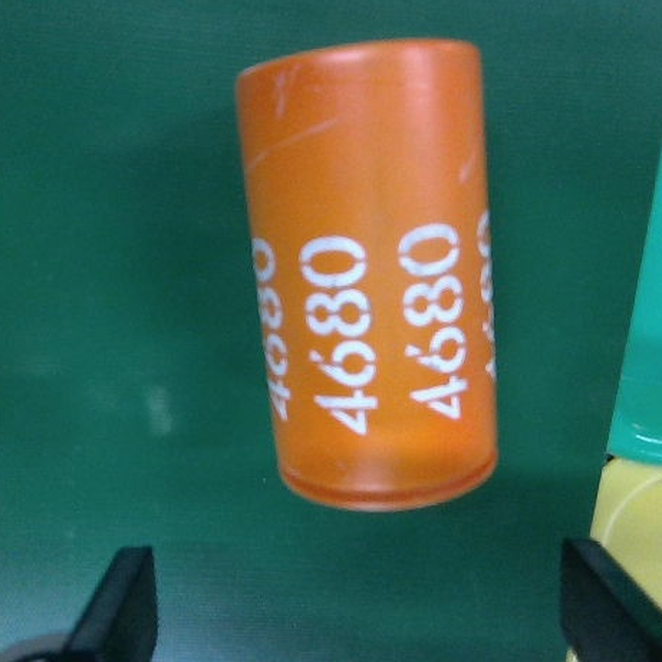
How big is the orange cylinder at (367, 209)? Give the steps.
Actual span ≈ 8.1 cm
Opposite edges: (356, 44), (387, 508)
Span in pixels = √((387 - 356)² + (508 - 44)²) = 465 px
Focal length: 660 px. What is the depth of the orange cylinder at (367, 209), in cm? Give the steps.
Distance = focal length · actual span / span in pixels = 660 · 8.1 / 465 = 11.5 cm
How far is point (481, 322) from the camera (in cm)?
12.7
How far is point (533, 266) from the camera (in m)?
0.153
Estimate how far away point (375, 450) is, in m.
0.120
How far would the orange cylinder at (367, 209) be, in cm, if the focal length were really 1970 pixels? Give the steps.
Distance = focal length · actual span / span in pixels = 1970 · 8.1 / 465 = 34.3 cm
